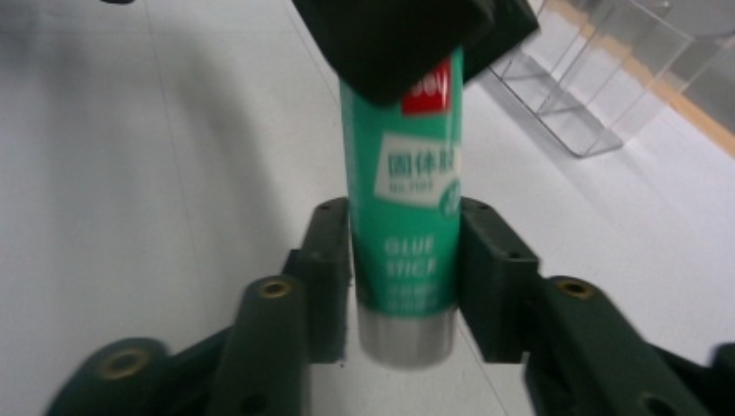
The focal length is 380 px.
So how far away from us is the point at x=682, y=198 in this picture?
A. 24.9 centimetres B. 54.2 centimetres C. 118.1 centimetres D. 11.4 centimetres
A.
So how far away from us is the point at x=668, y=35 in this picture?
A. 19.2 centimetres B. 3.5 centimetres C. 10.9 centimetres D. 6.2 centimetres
A.
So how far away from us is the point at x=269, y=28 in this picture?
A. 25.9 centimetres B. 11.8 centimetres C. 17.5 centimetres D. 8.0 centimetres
A.
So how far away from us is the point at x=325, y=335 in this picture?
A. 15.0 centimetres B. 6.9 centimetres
B.
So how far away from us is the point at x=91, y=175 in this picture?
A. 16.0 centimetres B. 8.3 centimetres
A.
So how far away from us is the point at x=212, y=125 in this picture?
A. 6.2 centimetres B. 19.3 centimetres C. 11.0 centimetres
B.
